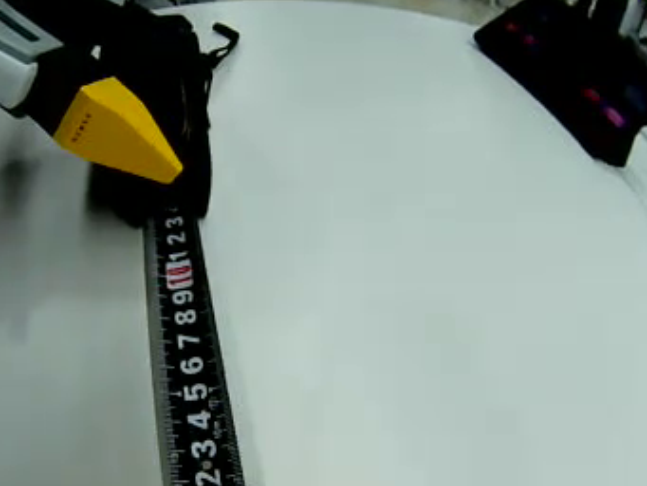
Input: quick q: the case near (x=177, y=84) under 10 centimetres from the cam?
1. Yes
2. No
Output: 2
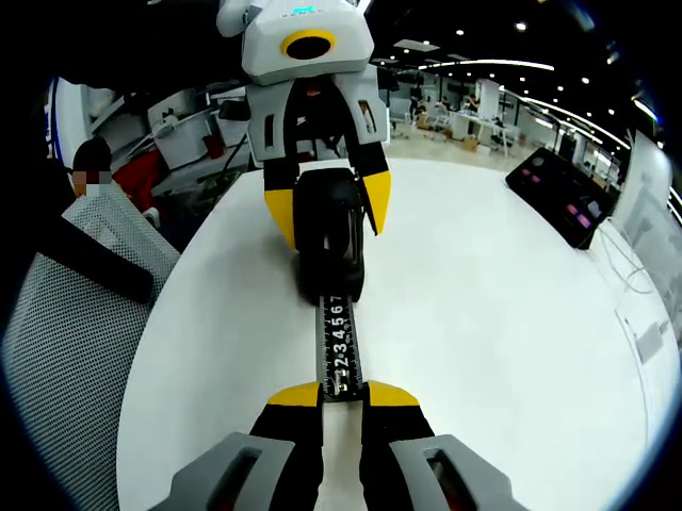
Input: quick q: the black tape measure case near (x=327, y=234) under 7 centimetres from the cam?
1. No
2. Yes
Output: 1
